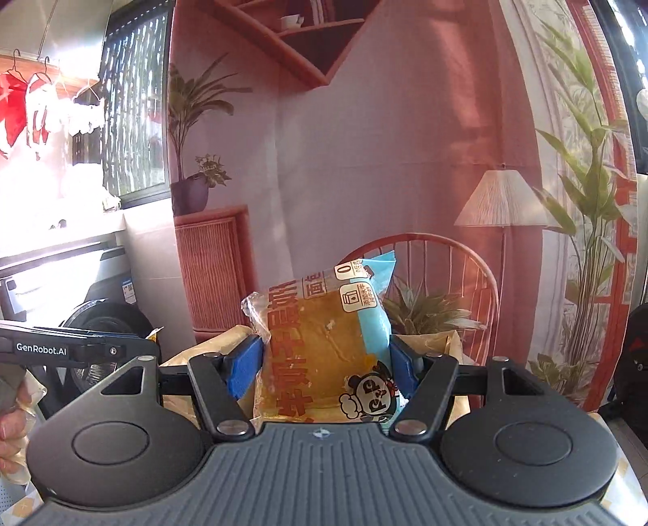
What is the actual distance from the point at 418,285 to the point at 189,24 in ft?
2.865

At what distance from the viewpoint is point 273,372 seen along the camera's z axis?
128 millimetres

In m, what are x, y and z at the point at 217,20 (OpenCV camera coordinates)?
(-0.259, -0.615, 0.535)

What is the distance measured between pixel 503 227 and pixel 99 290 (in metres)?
1.252

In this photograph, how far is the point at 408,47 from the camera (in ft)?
1.632

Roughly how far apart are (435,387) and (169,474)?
6.7 centimetres

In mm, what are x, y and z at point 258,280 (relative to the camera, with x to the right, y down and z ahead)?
(-136, 30, 646)

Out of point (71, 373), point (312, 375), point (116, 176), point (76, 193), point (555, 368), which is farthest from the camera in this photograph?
point (116, 176)

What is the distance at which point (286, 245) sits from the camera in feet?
2.059

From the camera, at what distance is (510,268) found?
56.7 centimetres

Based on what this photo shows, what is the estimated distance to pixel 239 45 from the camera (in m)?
0.546

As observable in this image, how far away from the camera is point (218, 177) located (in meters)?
0.612

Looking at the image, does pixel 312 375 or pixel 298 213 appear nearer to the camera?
pixel 312 375

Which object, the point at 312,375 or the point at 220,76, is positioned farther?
the point at 220,76

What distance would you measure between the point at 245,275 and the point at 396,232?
33.2 cm

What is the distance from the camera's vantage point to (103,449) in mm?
40

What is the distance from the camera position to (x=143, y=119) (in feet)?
4.028
